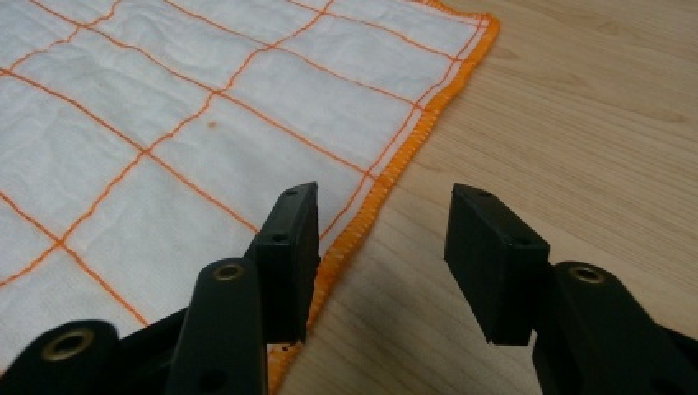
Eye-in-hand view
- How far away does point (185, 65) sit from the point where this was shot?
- around 7.1 in
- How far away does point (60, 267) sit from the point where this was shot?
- around 4.9 in
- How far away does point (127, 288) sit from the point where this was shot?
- around 4.7 in
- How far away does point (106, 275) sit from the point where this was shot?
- around 4.8 in
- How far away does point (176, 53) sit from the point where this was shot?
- around 7.3 in
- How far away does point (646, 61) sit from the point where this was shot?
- around 7.7 in
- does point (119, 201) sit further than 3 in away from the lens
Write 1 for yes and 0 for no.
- 1
